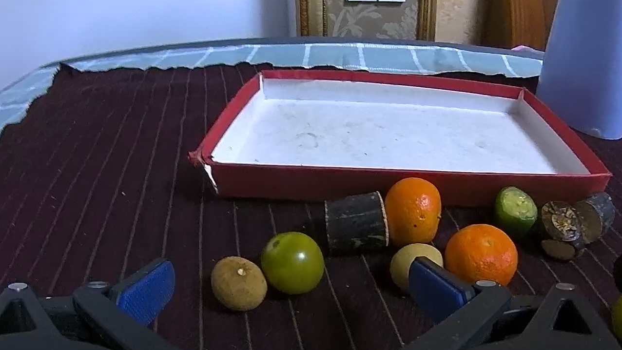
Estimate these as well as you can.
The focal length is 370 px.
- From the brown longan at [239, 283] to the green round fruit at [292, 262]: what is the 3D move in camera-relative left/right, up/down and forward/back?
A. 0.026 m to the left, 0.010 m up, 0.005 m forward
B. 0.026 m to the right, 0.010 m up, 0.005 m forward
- B
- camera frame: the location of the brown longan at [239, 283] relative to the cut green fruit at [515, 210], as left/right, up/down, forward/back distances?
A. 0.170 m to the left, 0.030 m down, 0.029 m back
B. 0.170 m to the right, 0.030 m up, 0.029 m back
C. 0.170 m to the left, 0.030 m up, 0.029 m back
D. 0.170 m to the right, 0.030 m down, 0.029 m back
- A
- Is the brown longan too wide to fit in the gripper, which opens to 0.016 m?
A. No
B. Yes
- B
